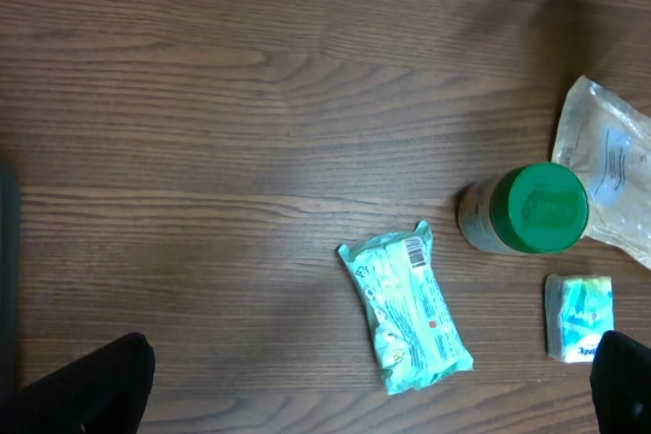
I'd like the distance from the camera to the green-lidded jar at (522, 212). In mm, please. 274 mm
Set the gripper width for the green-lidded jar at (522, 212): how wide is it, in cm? 6.1 cm
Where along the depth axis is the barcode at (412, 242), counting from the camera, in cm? 32.2 cm
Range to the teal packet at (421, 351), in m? 0.310 m
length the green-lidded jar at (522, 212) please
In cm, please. 9.5 cm
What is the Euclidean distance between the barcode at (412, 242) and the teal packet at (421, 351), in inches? 3.4 in
